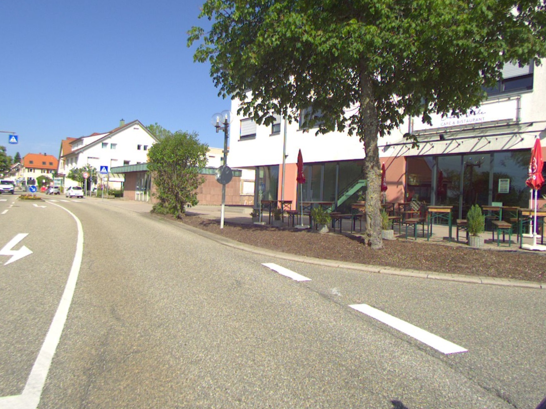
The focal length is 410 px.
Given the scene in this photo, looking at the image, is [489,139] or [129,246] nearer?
[129,246]

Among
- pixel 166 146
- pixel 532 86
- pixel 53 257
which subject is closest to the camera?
pixel 53 257

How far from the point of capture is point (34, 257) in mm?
7598

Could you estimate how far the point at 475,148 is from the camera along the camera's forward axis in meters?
14.3

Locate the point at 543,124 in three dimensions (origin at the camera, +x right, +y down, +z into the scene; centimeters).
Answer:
(768, -223, 1276)

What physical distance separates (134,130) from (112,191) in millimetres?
11465

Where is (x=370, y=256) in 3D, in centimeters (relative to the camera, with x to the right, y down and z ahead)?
(189, 99, 847)

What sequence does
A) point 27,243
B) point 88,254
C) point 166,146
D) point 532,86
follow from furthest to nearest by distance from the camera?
point 166,146, point 532,86, point 27,243, point 88,254

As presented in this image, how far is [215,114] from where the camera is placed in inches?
524

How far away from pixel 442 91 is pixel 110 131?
65108 millimetres

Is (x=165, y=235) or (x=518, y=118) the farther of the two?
(x=518, y=118)

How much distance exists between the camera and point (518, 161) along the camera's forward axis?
1957 centimetres

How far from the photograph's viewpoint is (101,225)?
14.2m

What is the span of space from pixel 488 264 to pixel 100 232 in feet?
32.8

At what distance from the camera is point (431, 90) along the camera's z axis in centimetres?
1159

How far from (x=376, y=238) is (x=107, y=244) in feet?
20.1

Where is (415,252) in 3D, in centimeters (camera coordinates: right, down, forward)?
(277, 91, 858)

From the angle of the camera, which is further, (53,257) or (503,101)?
(503,101)

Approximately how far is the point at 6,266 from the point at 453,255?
8123 millimetres

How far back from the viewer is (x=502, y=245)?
9.20 meters

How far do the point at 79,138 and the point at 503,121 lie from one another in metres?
64.4

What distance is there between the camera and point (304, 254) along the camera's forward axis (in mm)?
9021

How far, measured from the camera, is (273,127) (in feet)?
75.9
